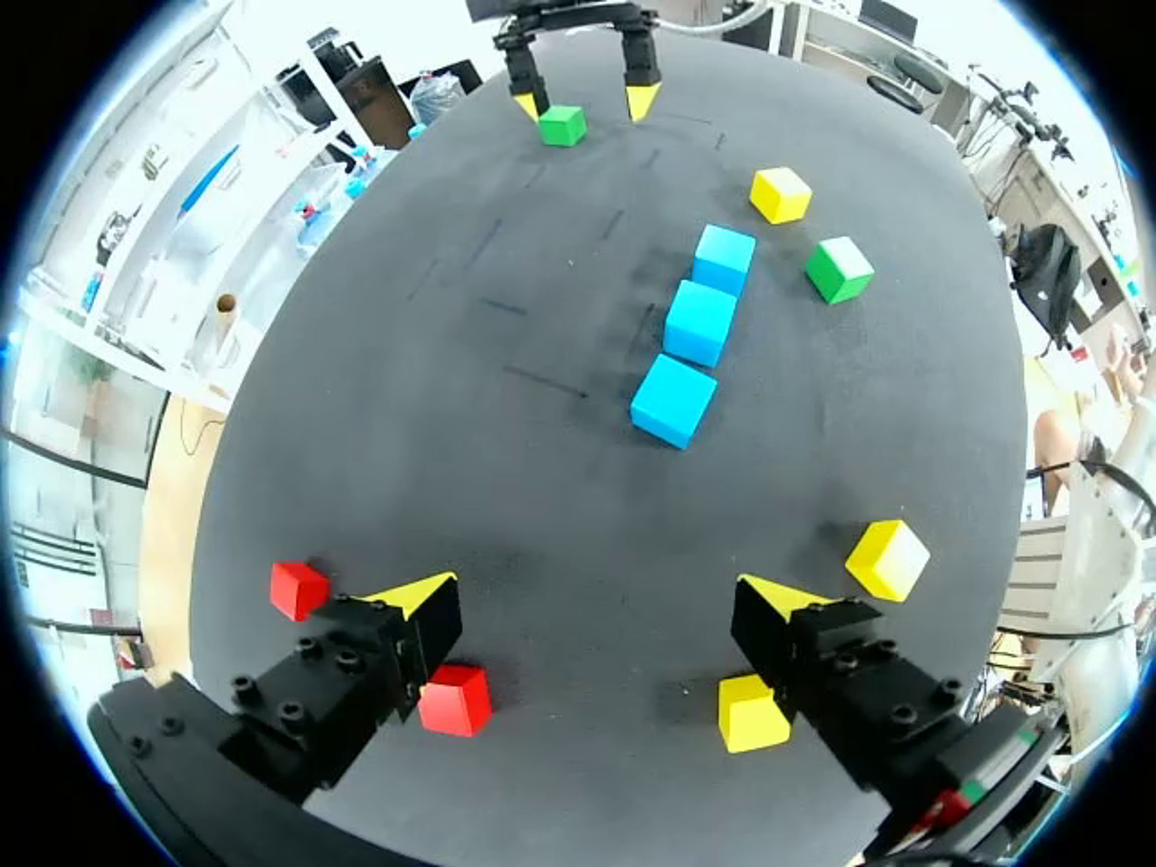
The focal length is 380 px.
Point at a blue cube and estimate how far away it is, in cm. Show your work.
Position in the image: (669, 407)
Edge pixels: (642, 385), (702, 415)
Apparent size = √((702 − 642)² + (415 − 385)²) = 67 px
True size ≈ 3.0 cm
Distance from the camera = focal length × true size / apparent size = 380 × 3.0 / 67 = 17.0 cm
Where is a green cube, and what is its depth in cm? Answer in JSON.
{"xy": [840, 271], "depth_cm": 17.2}
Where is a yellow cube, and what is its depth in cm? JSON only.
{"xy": [781, 194], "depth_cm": 18.9}
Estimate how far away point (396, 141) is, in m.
1.071
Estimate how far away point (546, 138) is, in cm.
25.6
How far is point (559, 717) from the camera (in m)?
0.162
